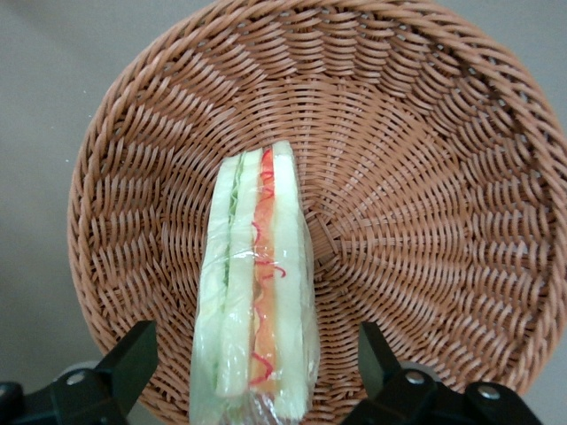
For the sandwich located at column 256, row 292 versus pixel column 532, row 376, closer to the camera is the sandwich located at column 256, row 292.
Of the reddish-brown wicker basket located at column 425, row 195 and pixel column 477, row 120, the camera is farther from the reddish-brown wicker basket located at column 425, row 195.
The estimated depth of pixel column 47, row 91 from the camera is 25.0 cm.
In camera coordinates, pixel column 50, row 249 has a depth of 27.0 cm.
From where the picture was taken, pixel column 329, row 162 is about 22.7 cm away.
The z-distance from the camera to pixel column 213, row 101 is 22.6 cm.
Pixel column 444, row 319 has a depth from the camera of 23.5 cm.
